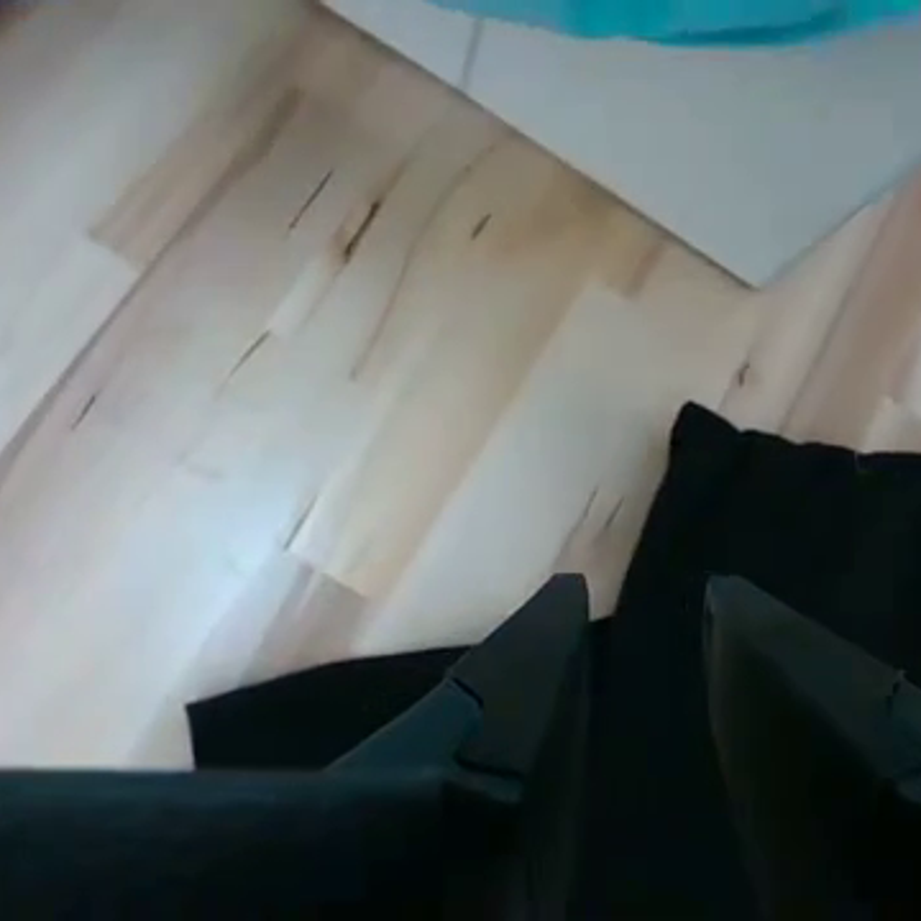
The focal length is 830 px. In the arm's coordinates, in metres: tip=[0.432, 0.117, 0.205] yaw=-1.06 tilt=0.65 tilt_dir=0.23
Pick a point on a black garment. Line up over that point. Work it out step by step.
Black garment: at (901, 589)
Going straight down, the gripper lands at: (491, 669)
Gap right in the image ~ 0.159 m
Gap up in the image ~ 0.029 m
Image right, in the arm's axes = (cos(yaw), sin(yaw)) = (cos(-1.06), sin(-1.06)) = (0.489, -0.872)
Image up, in the arm's axes = (-sin(yaw), cos(yaw)) = (0.872, 0.489)
Move = gap right * image right + gap up * image up = 0.159 * (0.489, -0.872) + 0.029 * (0.872, 0.489) = (0.103, -0.124) m
New position = tip + move = (0.432, 0.117) + (0.103, -0.124) = (0.535, -0.007) m
Length of the move = sqrt(0.103**2 + (-0.124)**2) = 0.161 m
Lined up to begin with (within 0.02 m)? 0.161 >= 0.02, so no
